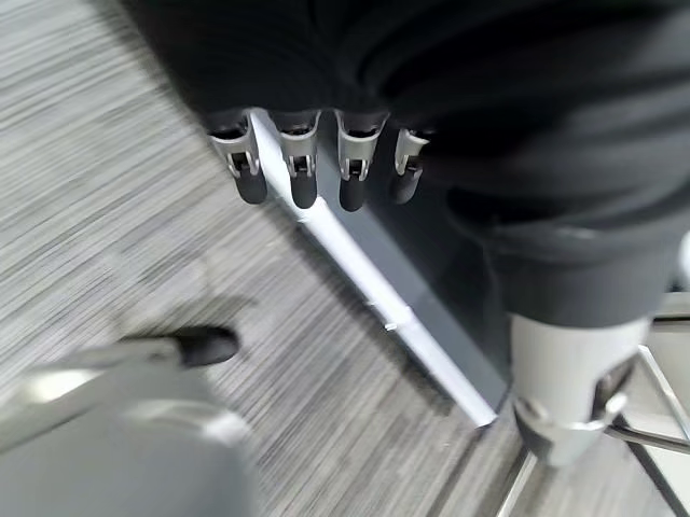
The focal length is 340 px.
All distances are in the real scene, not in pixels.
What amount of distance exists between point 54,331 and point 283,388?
0.361 m

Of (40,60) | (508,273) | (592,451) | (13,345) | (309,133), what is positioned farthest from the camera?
(592,451)

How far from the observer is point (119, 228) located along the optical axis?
0.551 m

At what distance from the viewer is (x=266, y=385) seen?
61.3 cm

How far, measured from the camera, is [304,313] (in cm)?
66.2

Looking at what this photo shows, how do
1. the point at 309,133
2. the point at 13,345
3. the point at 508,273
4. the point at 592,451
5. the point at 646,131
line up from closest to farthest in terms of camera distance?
the point at 646,131 < the point at 508,273 < the point at 309,133 < the point at 13,345 < the point at 592,451

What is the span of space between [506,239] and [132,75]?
752 millimetres

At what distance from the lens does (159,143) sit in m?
0.591

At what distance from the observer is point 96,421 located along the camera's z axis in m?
0.234

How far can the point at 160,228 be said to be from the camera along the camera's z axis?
0.575m

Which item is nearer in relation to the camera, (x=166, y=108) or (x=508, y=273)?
(x=508, y=273)

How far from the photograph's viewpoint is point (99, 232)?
540 mm

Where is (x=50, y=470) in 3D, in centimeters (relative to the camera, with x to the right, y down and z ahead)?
(-18.0, 11.5, 19.8)

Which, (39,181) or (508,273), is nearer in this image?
(508,273)

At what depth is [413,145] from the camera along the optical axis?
11.2 cm

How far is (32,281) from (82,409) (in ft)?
1.256

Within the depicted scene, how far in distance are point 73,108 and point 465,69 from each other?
72.6cm

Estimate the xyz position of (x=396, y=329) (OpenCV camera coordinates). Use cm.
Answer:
(7.5, 8.8, 57.3)

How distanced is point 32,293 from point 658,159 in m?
0.685

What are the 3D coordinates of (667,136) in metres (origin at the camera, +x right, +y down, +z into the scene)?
(0.040, -0.018, 0.042)

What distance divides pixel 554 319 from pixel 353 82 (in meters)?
0.060

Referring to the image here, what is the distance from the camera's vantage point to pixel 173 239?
0.581m

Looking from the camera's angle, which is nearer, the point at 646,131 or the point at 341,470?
the point at 646,131
